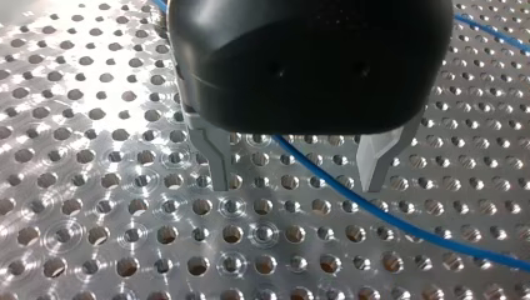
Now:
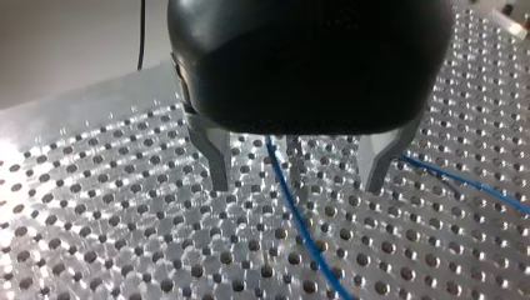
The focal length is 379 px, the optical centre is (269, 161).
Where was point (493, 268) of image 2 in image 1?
[444, 132]
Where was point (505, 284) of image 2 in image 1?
[461, 144]
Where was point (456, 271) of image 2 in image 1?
[412, 145]
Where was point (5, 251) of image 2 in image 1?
out of view
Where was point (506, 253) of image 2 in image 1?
[450, 115]
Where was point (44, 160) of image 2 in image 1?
out of view
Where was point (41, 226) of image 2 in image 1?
out of view
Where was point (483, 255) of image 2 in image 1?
[430, 123]
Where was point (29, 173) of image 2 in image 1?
out of view
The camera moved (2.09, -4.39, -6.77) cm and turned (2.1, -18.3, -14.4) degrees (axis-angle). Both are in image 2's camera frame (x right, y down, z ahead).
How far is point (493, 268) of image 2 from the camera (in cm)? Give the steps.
Same point in image 1: (444, 132)
Lens distortion: small
Corrected for the turn = (444, 132) rotated by (-2.1, 18.3, 14.4) degrees = (623, 214)
Parallax in x = 623 − 493 = 130 px
Pixels from centre = 623 − 269 = 354 px
Depth = (focal length × move right − pixels from centre × move ahead) ÷ parallax = (379 × 2.09 − 354 × (-6.77)) ÷ 130 = (792.11 − (-2396.58)) ÷ 130 = 3188.69 ÷ 130 = 24.5 cm
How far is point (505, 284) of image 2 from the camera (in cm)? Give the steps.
Same point in image 1: (461, 144)
Lens distortion: small
Corrected for the turn = (461, 144) rotated by (-2.1, 18.3, 14.4) degrees = (645, 234)
Parallax in x = 645 − 505 = 140 px
Pixels from centre = 645 − 269 = 376 px
Depth = (focal length × move right − pixels from centre × move ahead) ÷ parallax = (379 × 2.09 − 376 × (-6.77)) ÷ 140 = (792.11 − (-2545.52)) ÷ 140 = 3337.63 ÷ 140 = 23.8 cm
